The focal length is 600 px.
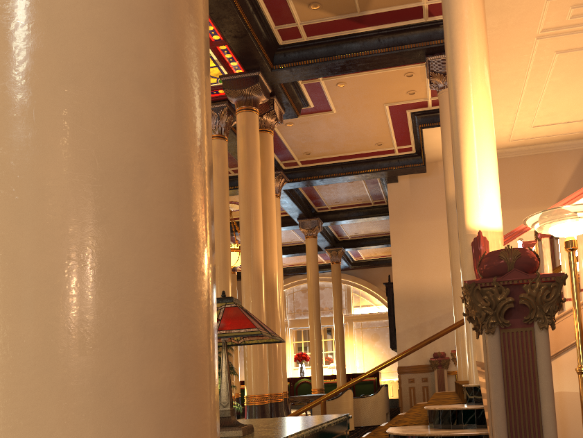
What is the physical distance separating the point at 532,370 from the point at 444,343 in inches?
461

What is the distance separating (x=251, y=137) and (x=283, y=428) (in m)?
8.16

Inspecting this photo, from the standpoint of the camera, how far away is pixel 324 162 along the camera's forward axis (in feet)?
47.7

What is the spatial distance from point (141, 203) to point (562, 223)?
3.69 m

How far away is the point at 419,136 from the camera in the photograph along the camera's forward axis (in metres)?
13.1

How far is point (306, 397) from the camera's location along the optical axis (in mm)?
13201

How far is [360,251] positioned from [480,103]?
19.2 m

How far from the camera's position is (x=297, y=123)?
492 inches

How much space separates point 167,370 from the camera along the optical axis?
596 mm

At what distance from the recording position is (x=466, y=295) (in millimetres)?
2857

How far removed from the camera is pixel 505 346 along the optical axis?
2.73 metres

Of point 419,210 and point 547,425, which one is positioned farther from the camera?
point 419,210

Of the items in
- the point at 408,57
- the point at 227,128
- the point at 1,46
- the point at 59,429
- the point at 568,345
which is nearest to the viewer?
the point at 59,429

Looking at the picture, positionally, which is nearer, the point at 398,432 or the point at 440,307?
the point at 398,432

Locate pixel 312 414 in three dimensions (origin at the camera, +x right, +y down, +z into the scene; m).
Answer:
(0.48, 4.01, 12.06)

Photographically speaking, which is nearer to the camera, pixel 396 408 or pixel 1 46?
pixel 1 46

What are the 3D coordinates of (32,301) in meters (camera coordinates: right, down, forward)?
(-0.23, 0.07, 0.55)

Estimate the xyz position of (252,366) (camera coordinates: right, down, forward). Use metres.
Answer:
(-0.56, 2.18, 8.84)

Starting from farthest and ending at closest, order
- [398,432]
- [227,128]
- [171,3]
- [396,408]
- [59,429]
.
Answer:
[396,408] > [227,128] > [398,432] > [171,3] > [59,429]

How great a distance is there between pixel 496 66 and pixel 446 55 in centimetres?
619

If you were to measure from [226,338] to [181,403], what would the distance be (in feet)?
4.15

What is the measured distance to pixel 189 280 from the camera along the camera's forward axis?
2.15 feet

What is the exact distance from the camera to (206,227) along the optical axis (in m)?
0.71
